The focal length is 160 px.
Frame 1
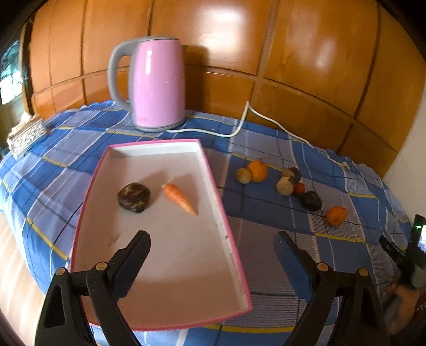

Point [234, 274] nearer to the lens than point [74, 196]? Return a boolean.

True

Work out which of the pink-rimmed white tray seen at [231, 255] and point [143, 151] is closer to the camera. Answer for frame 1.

The pink-rimmed white tray seen at [231, 255]

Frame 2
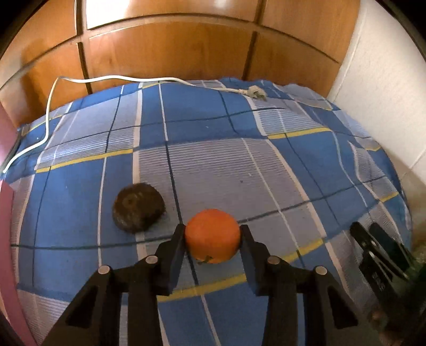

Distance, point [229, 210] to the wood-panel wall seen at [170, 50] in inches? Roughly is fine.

About 14 inches

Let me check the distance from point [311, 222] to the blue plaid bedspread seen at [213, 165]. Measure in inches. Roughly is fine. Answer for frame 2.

About 5 inches

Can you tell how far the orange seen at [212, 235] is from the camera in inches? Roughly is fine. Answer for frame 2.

About 4 inches

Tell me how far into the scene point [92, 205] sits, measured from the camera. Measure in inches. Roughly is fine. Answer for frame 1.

About 8 inches

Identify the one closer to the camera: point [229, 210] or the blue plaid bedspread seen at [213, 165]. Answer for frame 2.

Point [229, 210]

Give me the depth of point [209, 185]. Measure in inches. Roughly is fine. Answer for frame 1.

About 10 inches

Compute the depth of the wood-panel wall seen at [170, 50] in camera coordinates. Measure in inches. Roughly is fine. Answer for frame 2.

About 10 inches

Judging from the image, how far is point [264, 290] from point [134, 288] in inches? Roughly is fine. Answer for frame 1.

About 6 inches

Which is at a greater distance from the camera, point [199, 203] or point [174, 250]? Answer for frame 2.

Point [199, 203]

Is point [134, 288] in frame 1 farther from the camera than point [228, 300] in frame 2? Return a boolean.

True

